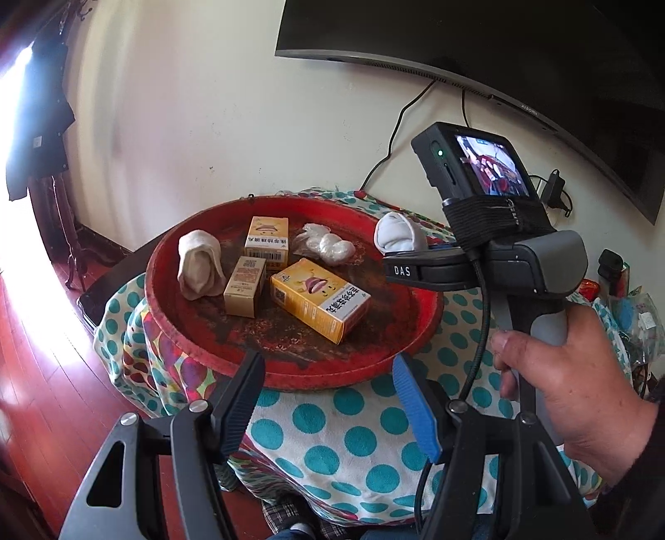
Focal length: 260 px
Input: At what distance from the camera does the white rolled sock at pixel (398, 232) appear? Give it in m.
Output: 0.242
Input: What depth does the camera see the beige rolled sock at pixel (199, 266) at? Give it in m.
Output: 0.223
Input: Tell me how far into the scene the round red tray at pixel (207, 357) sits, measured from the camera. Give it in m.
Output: 0.153
